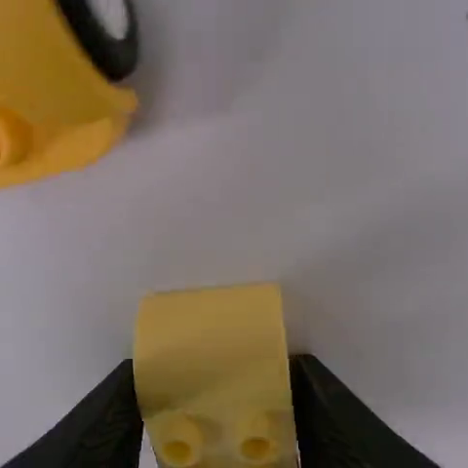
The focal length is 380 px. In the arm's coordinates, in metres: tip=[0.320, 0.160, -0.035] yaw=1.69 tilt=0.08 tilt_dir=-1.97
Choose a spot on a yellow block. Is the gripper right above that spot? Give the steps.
Yellow block: pixel (212, 341)
Spot straight below the gripper: (220, 378)
Offset right in the picture ≈ 0.000 m
Offset up in the picture ≈ 0.021 m
Picture right, in the arm's axes = (cos(yaw), sin(yaw)) = (cos(1.69), sin(1.69)) = (-0.119, 0.993)
Picture up, in the arm's axes = (-sin(yaw), cos(yaw)) = (-0.993, -0.119)
Move = offset right × picture right + offset up × picture up = 0.000 × (-0.119, 0.993) + 0.021 × (-0.993, -0.119) = (-0.021, -0.002) m
Target = tip + move = (0.320, 0.160) + (-0.021, -0.002) = (0.299, 0.158) m
Length of the move = √((-0.021)² + (-0.002)²) = 0.021 m
Lined up (within 0.02 m)? 0.021 ≥ 0.02, so no
